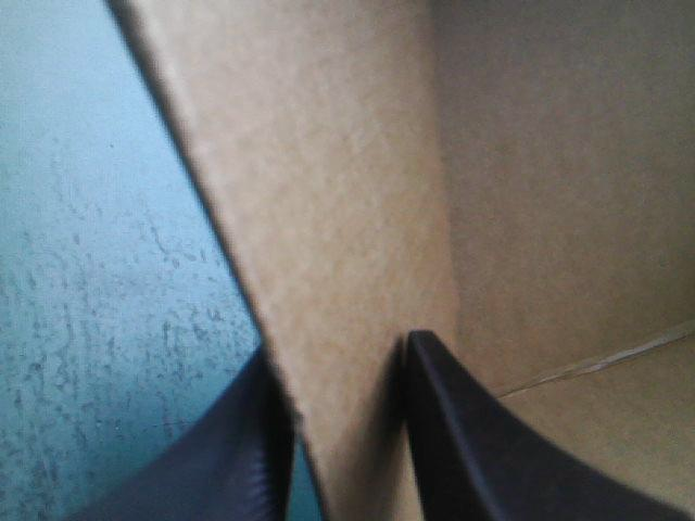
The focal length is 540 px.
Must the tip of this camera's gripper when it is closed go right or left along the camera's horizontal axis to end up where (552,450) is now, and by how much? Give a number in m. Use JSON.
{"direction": "right", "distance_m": 0.026}

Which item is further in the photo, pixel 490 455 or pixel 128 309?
pixel 128 309

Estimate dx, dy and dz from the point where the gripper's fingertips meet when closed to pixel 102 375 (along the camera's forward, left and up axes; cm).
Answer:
(20.0, 14.4, -5.2)

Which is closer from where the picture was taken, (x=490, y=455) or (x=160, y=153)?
(x=490, y=455)

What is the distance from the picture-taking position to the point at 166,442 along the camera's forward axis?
0.318 metres

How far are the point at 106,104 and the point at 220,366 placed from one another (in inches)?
8.60

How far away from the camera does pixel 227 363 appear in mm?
355

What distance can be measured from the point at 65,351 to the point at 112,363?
2.7 centimetres

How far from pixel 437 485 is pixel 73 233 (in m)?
0.327

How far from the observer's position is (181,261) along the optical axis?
0.376 metres

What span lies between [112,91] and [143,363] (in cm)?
21.6

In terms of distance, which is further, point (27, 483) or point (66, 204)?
point (66, 204)

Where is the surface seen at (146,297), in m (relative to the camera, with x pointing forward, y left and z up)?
(0.353, 0.129, -0.042)

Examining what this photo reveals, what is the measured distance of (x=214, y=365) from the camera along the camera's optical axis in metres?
0.351

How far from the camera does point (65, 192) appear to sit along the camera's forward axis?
0.364m

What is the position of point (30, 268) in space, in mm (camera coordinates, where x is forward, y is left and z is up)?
(332, 191, -22)

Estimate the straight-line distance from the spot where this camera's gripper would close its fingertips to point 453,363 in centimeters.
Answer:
2.9

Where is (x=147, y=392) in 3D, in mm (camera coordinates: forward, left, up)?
(326, 118, -96)

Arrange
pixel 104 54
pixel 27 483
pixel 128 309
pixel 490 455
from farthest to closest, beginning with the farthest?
pixel 104 54 → pixel 128 309 → pixel 27 483 → pixel 490 455

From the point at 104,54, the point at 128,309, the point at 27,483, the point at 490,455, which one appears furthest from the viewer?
the point at 104,54

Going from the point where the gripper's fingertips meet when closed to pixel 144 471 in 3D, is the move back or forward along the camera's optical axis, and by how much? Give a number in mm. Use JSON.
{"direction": "back", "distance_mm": 49}

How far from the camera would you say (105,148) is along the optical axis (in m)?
0.394

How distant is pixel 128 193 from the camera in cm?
38.4

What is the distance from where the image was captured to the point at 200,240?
0.390m

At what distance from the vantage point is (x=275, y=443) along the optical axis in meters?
0.092

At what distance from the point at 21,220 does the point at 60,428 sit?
13.3cm
